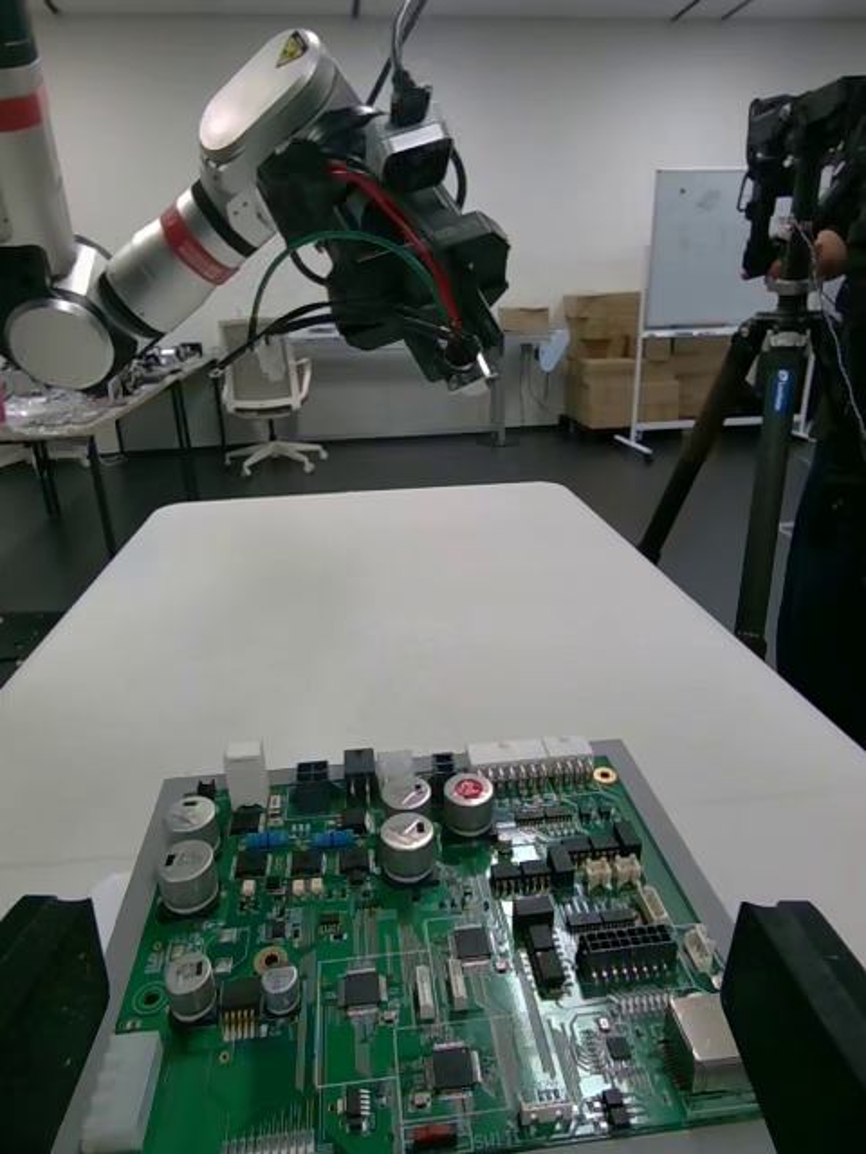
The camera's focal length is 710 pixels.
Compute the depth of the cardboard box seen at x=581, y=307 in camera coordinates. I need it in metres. 4.886
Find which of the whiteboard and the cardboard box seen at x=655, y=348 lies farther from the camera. cardboard box
